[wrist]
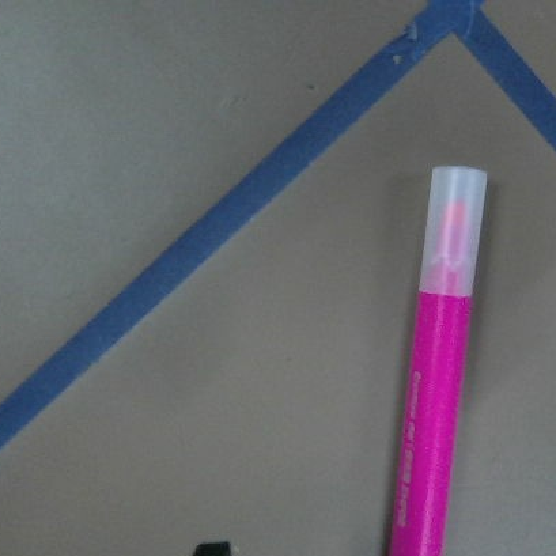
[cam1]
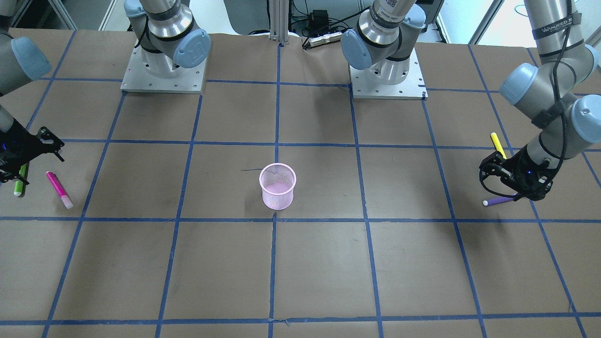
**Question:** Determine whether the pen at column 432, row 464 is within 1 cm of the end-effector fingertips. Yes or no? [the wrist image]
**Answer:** no

